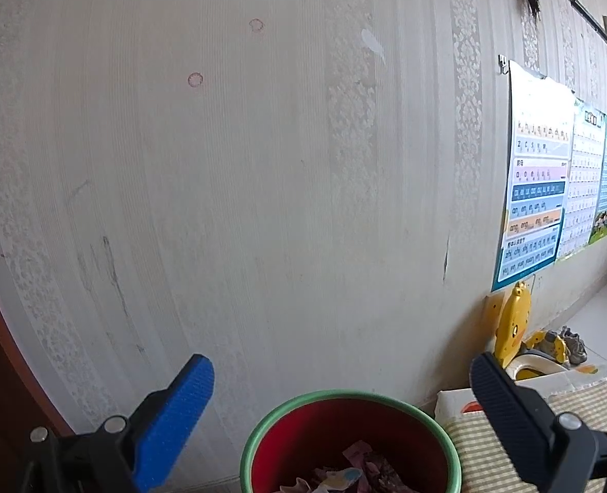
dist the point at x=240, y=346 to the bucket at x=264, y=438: 0.189 metres
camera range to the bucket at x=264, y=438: 0.336 metres
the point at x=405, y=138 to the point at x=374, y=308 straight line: 0.317 metres
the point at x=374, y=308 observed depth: 0.582 metres
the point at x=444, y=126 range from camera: 0.506 metres
